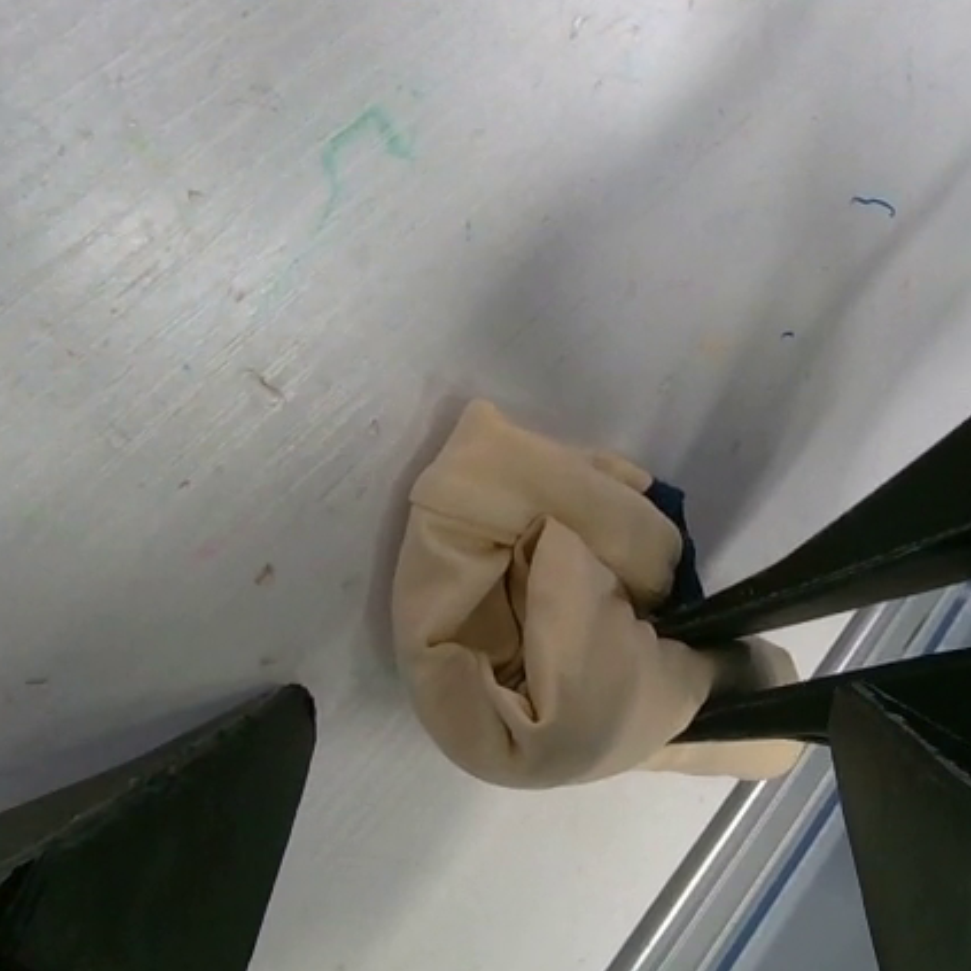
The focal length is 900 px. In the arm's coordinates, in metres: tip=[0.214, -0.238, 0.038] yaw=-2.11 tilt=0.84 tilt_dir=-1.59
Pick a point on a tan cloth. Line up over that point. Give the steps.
Tan cloth: pixel (536, 552)
Spot straight below the gripper: (546, 679)
Error right in the picture ≈ 0.009 m
Error up in the picture ≈ 0.017 m
Picture right, in the arm's axes = (cos(yaw), sin(yaw)) = (cos(-2.11), sin(-2.11)) = (-0.513, -0.858)
Picture up, in the arm's axes = (-sin(yaw), cos(yaw)) = (0.858, -0.513)
Move = error right × picture right + error up × picture up = 0.009 × (-0.513, -0.858) + 0.017 × (0.858, -0.513) = (0.010, -0.016) m
Goal = tip + move = (0.214, -0.238) + (0.010, -0.016) = (0.224, -0.254) m
Length of the move = √(0.010² + (-0.016)²) = 0.019 m
Lined up before moving (within 0.02 m)? 0.019 < 0.02, so yes
